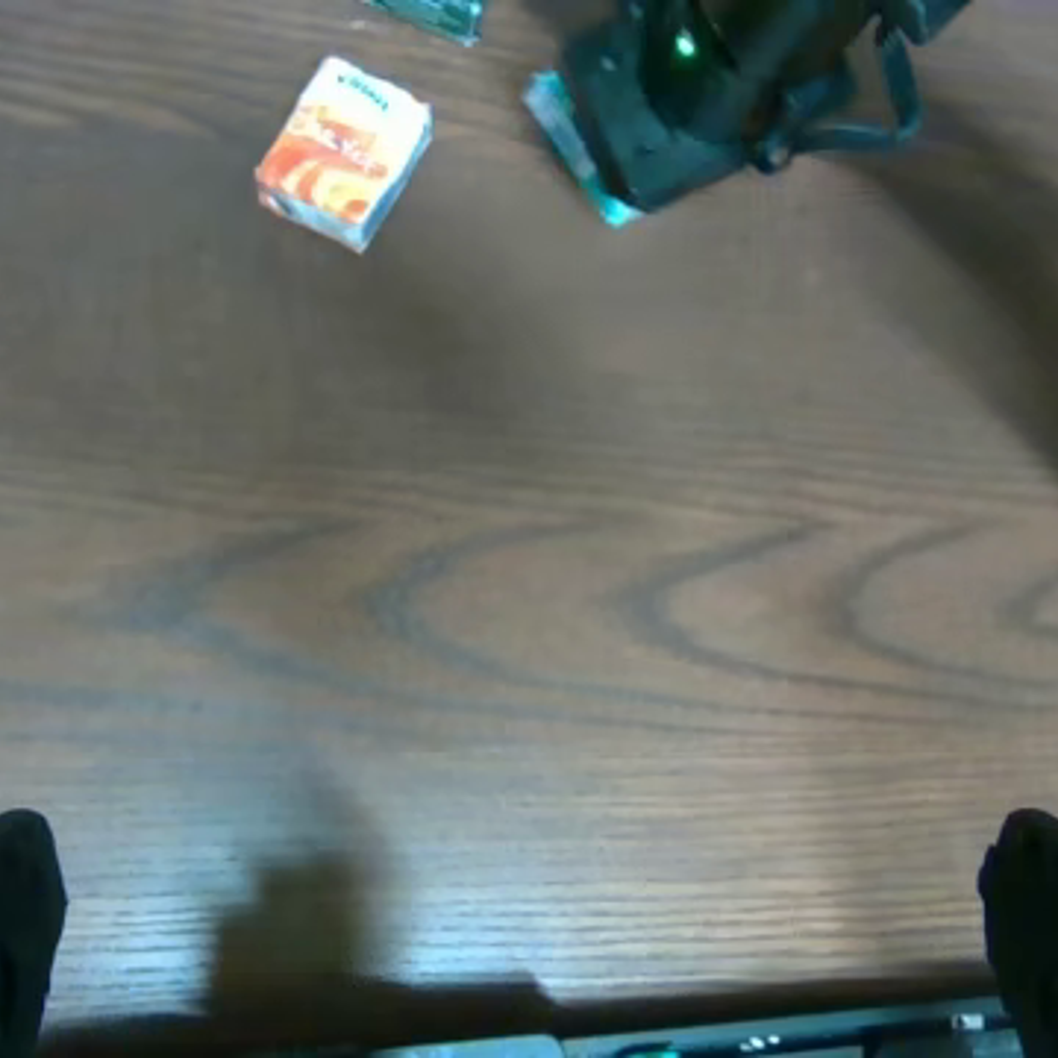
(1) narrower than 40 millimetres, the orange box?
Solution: no
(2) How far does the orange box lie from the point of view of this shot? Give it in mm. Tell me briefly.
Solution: 414 millimetres or so.
